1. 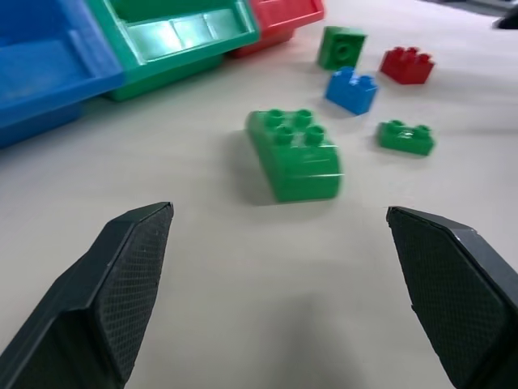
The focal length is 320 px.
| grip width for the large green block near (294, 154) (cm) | 3.5 |
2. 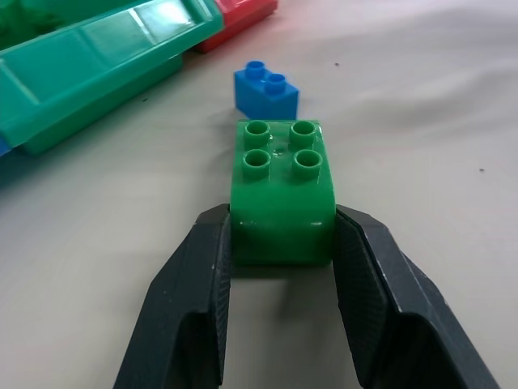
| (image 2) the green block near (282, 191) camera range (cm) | 9.7 |
